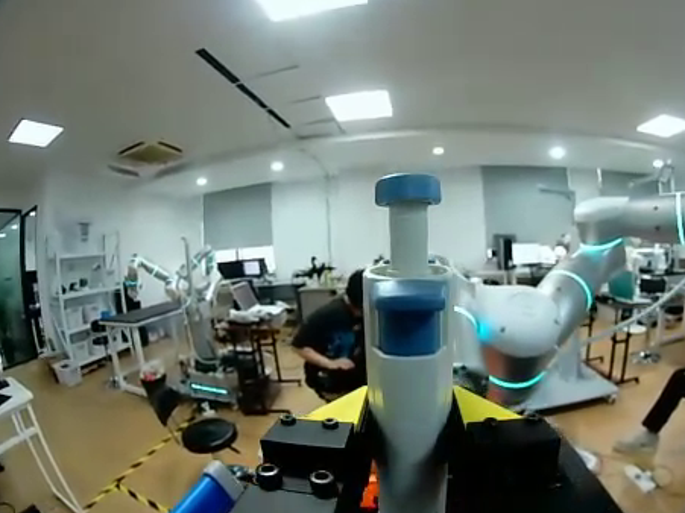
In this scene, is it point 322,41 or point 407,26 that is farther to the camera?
point 322,41

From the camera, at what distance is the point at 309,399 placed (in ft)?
8.31

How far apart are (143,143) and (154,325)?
2.90 metres

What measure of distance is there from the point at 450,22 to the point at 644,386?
122.49 inches

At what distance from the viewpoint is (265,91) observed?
8.304ft

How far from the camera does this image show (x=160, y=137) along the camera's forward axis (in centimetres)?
304.0

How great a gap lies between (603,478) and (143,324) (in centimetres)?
355.3

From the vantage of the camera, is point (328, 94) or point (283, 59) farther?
point (328, 94)

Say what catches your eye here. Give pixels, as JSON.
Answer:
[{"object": "pipette", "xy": [407, 422]}]

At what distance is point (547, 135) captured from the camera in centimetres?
326.2

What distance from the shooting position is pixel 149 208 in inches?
188.91

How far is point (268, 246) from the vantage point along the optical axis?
19.018 feet

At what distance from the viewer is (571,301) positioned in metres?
0.42

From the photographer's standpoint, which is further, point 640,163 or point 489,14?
point 640,163

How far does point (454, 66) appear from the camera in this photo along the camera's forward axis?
2156mm

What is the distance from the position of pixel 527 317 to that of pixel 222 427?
1658 mm

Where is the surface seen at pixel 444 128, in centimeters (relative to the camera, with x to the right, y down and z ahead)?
(116.1, -155.9, 351.8)

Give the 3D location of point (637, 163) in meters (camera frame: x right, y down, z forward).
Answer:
(4.994, -1.763, 3.692)
